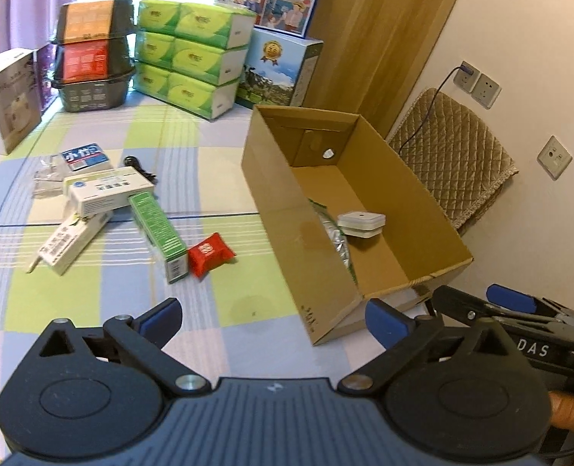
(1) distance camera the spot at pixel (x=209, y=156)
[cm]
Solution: 50.0 cm
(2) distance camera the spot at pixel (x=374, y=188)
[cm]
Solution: 49.7 cm
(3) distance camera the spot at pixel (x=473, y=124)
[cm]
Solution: 66.1 cm
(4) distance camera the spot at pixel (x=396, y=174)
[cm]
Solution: 44.0 cm
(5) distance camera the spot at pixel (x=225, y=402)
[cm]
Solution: 5.3 cm
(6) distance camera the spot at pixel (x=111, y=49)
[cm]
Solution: 40.8 cm
